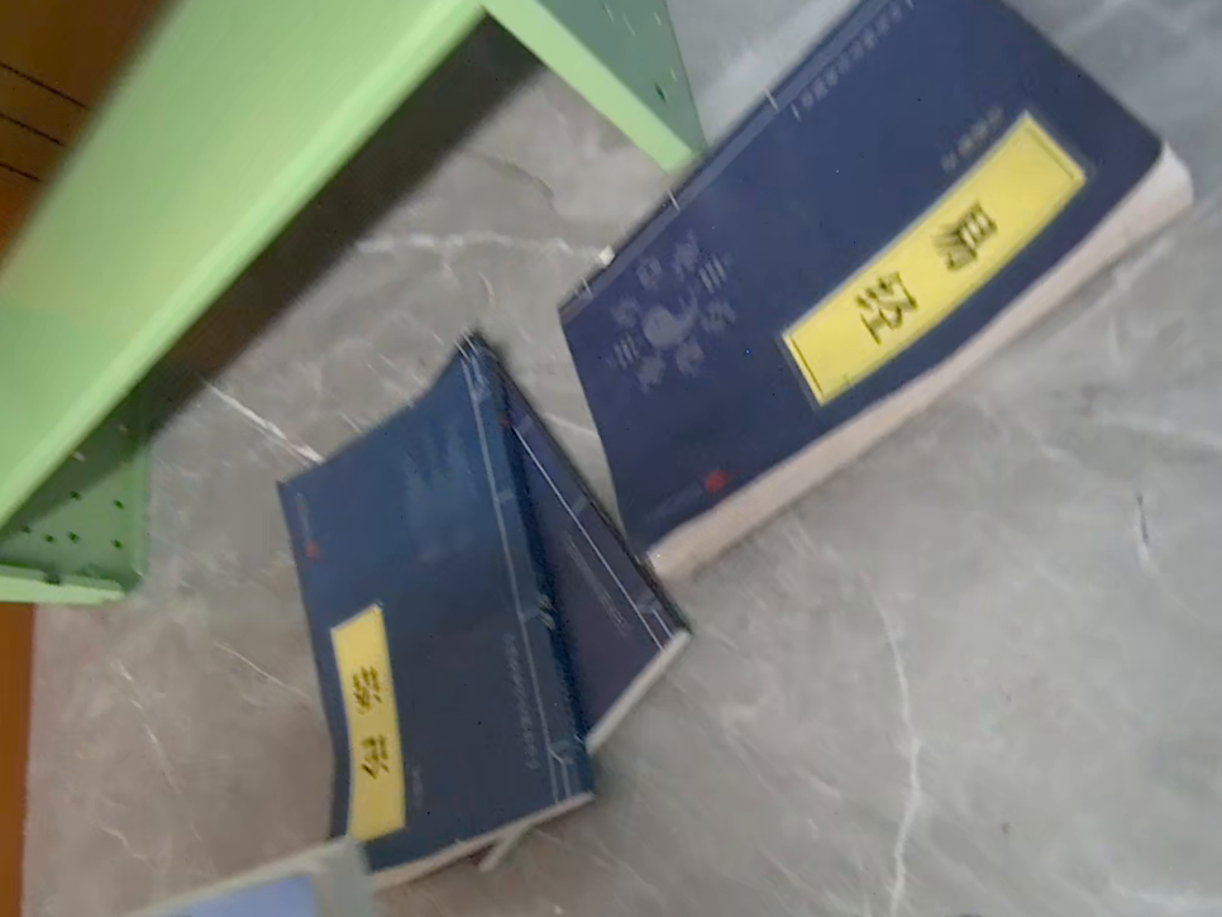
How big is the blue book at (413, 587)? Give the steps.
Real size ≈ 18.6 cm
Endpoints: (377, 428), (473, 850)
Size in the image = √((473 − 377)² + (850 − 428)²) = 433 px
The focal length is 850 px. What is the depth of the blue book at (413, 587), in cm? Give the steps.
Depth = focal length × real size / size in the image = 850 × 18.6 / 433 = 36.5 cm
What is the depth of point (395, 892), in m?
0.38
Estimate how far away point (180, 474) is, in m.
0.61
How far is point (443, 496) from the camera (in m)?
0.38
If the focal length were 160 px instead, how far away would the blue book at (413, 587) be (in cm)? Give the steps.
Depth = focal length × real size / size in the image = 160 × 18.6 / 433 = 6.9 cm
